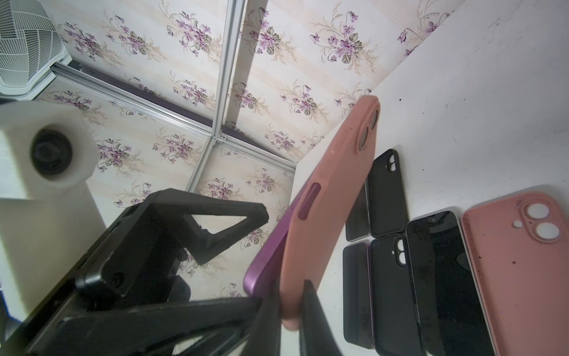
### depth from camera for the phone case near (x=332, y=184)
It's roughly 11.4 centimetres from the lens.

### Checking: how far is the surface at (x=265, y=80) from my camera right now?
Depth: 65.7 centimetres.

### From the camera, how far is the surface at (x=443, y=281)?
23.5 centimetres from the camera.

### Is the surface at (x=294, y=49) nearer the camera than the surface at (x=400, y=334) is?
no

